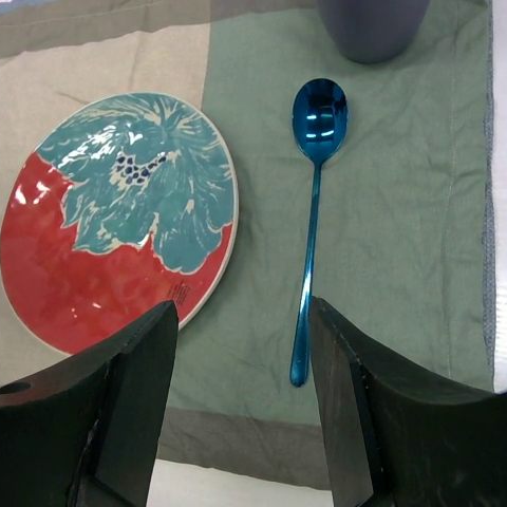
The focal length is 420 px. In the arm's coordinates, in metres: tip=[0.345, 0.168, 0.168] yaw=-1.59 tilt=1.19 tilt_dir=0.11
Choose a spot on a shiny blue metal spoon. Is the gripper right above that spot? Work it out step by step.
Shiny blue metal spoon: at (313, 243)
Where the gripper would land: (313, 342)
Error right in the image ~ 0.004 m
Error up in the image ~ 0.065 m
Image right, in the arm's axes = (cos(yaw), sin(yaw)) = (cos(-1.59), sin(-1.59)) = (-0.019, -1.000)
Image up, in the arm's axes = (-sin(yaw), cos(yaw)) = (1.000, -0.019)
Move = error right * image right + error up * image up = 0.004 * (-0.019, -1.000) + 0.065 * (1.000, -0.019) = (0.065, -0.005) m
Goal = tip + move = (0.345, 0.168) + (0.065, -0.005) = (0.410, 0.163) m
Distance to move = sqrt(0.065**2 + (-0.005)**2) = 0.065 m
Lined up (within 0.02 m)? 0.065 >= 0.02, so no
